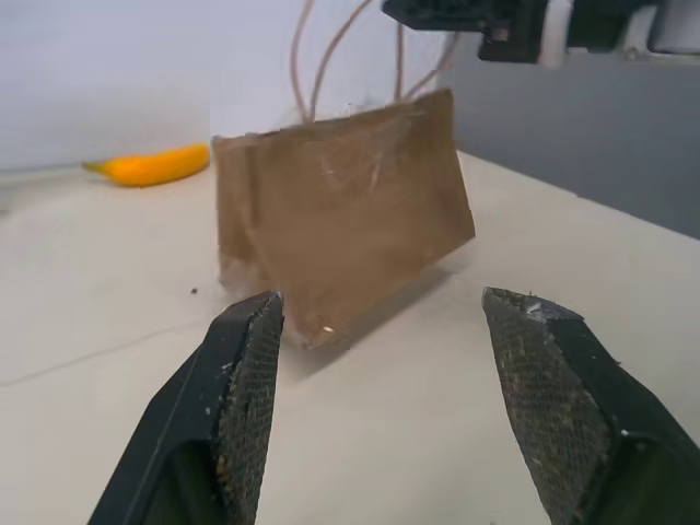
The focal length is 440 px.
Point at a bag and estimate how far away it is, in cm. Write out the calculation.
Position in the image: (336, 208)
Opposite edges: (333, 119), (354, 322)
Apparent span = √((354 - 333)² + (322 - 119)²) = 204 px
Physical span ≈ 13.1 cm
Depth = focal length × physical span / apparent span = 440 × 13.1 / 204 = 28.3 cm
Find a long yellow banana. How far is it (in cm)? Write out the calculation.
Position in the image: (173, 164)
Opposite edges: (145, 155), (150, 185)
Apparent span = √((150 - 145)² + (185 - 155)²) = 30 px
Physical span ≈ 3.7 cm
Depth = focal length × physical span / apparent span = 440 × 3.7 / 30 = 54.3 cm
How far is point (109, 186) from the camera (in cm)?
53.6
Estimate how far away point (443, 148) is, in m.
0.336
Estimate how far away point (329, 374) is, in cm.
28.6
